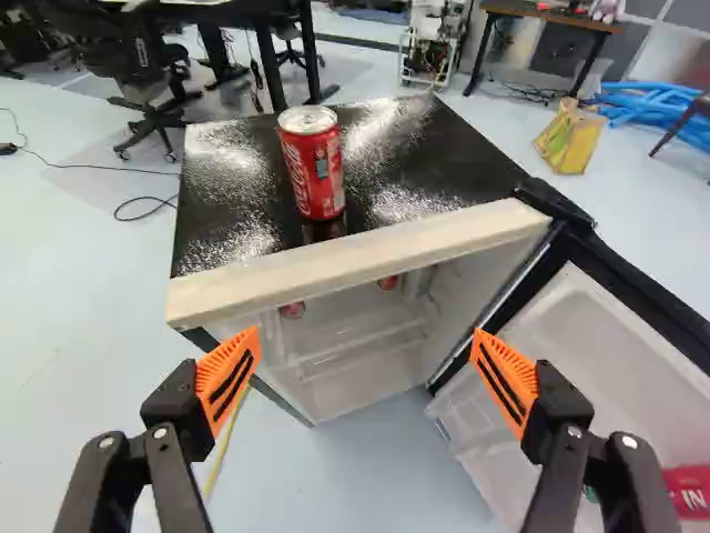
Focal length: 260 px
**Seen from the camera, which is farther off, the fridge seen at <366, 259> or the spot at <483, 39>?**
The spot at <483, 39> sits farther back.

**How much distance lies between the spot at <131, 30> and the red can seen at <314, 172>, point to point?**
About 1840 mm apart.

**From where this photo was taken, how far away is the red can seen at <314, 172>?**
It's 270 mm away.

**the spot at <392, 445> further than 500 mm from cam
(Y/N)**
Y.

